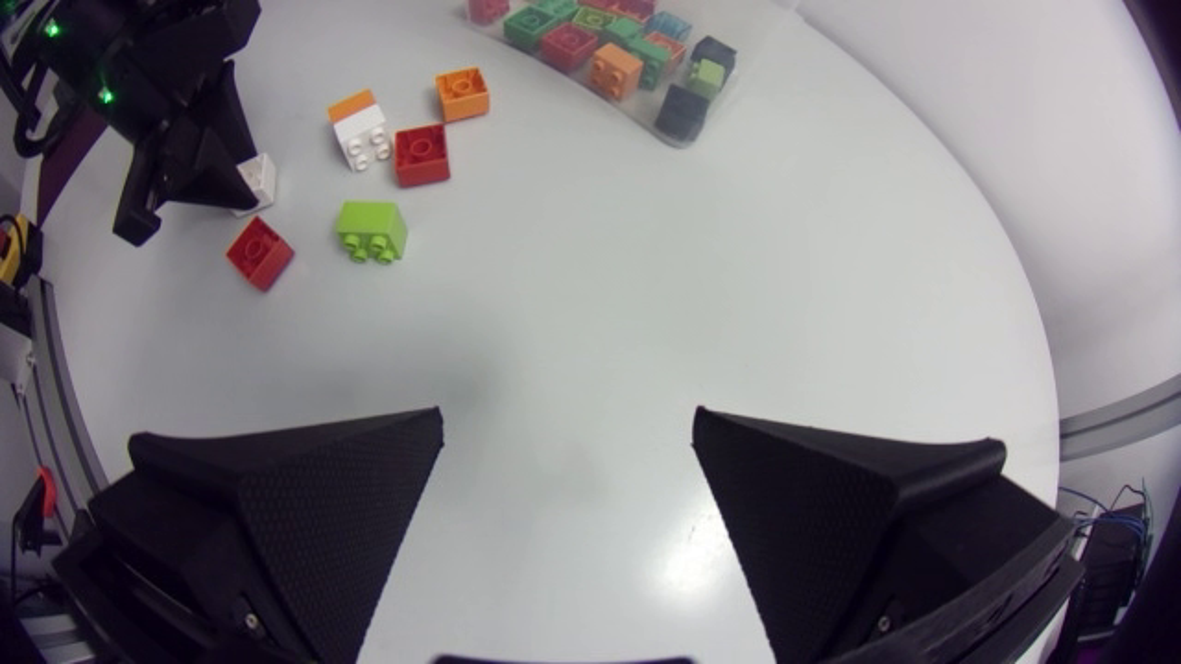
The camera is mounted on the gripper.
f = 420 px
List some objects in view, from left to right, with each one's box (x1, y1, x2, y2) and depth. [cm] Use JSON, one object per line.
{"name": "red toy block", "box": [227, 216, 293, 291], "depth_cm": 19.1}
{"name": "orange toy block", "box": [328, 89, 376, 124], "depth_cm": 22.1}
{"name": "green toy block", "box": [336, 201, 408, 264], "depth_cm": 19.4}
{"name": "red toy block", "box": [393, 124, 450, 186], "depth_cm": 22.5}
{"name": "orange toy block", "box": [435, 68, 489, 122], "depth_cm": 24.6}
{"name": "clear plastic container", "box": [467, 0, 786, 148], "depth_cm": 21.8}
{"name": "green toy block", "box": [504, 6, 561, 52], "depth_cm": 26.7}
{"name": "red toy block", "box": [541, 22, 598, 72], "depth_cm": 26.0}
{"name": "green toy block", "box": [572, 7, 616, 35], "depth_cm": 22.3}
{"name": "orange toy block", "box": [590, 44, 644, 101], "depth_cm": 25.3}
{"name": "green toy block", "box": [600, 17, 644, 50], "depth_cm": 21.8}
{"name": "green toy block", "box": [627, 39, 672, 90], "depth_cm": 22.0}
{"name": "green toy block", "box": [686, 59, 725, 101], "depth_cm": 21.0}

